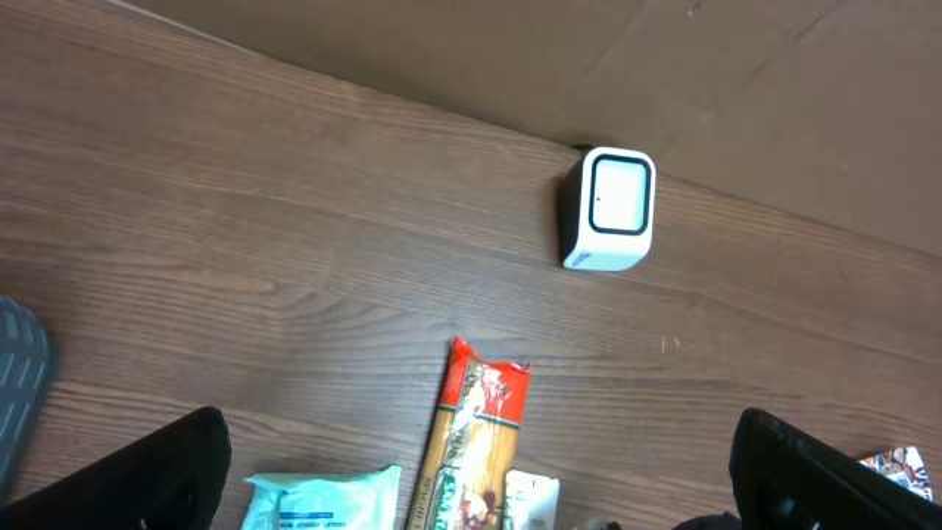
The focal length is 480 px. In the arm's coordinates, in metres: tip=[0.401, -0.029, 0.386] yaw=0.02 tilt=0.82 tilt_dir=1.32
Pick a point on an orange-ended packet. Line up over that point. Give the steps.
Orange-ended packet: pixel (479, 417)
Spot straight below the gripper: (357, 426)
Gap right in the picture ~ 0.109 m
Gap up in the picture ~ 0.011 m
Picture right, in the arm's axes = (cos(yaw), sin(yaw)) = (cos(0.02), sin(0.02)) = (1.000, 0.020)
Picture up, in the arm's axes = (-sin(yaw), cos(yaw)) = (-0.020, 1.000)
Move = gap right * picture right + gap up * picture up = 0.109 * (1.000, 0.020) + 0.011 * (-0.020, 1.000) = (0.109, 0.013) m
Target = tip + move = (0.401, -0.029) + (0.109, 0.013) = (0.510, -0.016) m
Distance to move = sqrt(0.109**2 + 0.013**2) = 0.110 m
Lined up already (within 0.02 m)? 0.110 >= 0.02, so no
